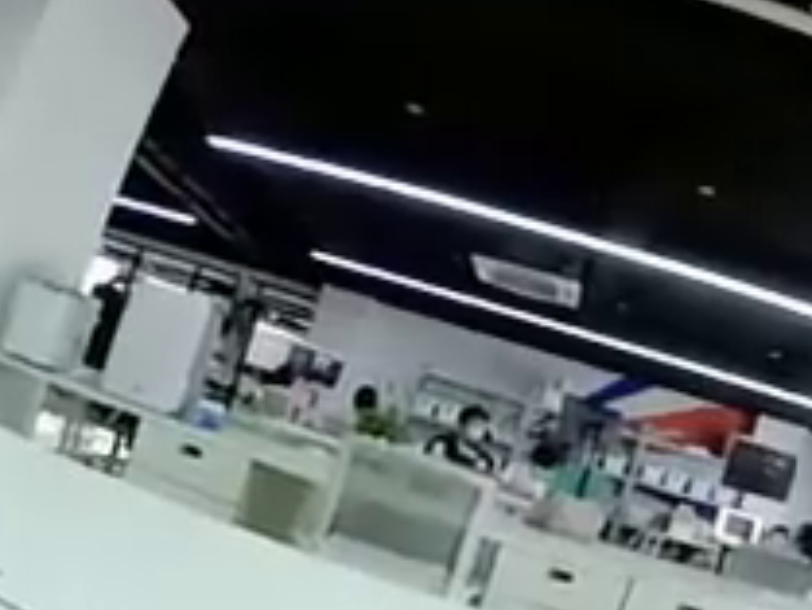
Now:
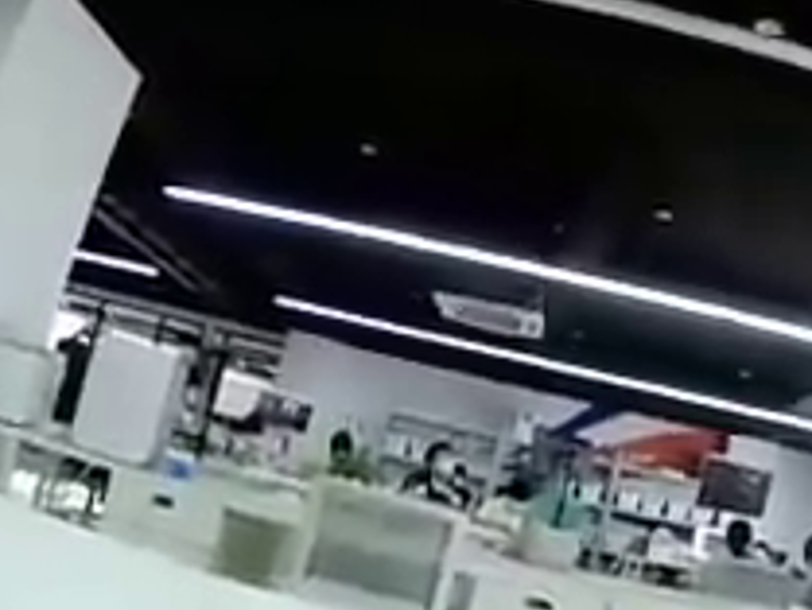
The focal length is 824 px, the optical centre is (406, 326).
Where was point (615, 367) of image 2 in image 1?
[649, 340]
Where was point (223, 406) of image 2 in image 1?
[254, 357]
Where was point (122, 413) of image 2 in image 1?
[154, 361]
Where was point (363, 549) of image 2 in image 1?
[388, 509]
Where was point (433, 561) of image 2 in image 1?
[457, 525]
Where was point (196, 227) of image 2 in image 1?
[236, 177]
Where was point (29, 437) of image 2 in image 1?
[58, 380]
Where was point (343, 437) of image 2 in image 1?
[368, 392]
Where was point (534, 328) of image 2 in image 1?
[570, 297]
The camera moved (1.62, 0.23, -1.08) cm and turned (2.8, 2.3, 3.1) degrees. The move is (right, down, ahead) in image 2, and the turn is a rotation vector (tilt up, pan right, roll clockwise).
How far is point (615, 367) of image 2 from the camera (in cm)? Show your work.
In image 1: (649, 340)
Lens distortion: small
Corrected for the turn = (649, 340) rotated by (-2.8, -2.3, -3.1) degrees = (615, 368)
Shift in y = 368 - 367 = 1 px, too small to triangulate
Depth ~ 477.5 cm
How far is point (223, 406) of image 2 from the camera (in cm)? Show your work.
In image 1: (254, 357)
Lens distortion: small
Corrected for the turn = (254, 357) rotated by (-2.8, -2.3, -3.1) degrees = (222, 407)
Shift in x = 222 - 223 = -1 px, too small to triangulate
Depth ~ 476.7 cm
